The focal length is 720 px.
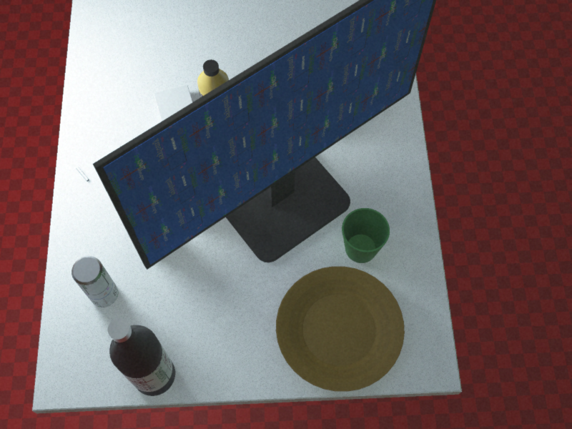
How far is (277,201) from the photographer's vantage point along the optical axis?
1.403 meters

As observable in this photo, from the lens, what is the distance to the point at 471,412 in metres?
2.138

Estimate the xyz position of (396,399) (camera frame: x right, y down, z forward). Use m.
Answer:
(0.330, 0.552, 2.154)

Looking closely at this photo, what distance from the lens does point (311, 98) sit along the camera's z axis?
1127mm

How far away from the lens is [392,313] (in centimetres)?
131.1

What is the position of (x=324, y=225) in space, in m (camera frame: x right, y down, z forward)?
(0.074, 0.021, 1.393)

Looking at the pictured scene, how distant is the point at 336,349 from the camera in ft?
4.252

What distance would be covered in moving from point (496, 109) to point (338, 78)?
5.243ft

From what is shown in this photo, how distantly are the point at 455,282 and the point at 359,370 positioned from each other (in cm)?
111.2

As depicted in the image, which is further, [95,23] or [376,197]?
[95,23]

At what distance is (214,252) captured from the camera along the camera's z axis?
4.520ft

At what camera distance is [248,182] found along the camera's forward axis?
1.220 meters

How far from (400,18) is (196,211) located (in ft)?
1.459

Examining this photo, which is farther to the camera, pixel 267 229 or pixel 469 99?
pixel 469 99

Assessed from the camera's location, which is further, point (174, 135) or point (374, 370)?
point (374, 370)

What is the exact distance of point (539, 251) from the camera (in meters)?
2.351

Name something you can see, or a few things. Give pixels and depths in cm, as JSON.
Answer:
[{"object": "can", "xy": [94, 281], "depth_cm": 121.5}, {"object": "plate", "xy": [339, 329], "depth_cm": 131.1}]

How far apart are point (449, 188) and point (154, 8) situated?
1.242m
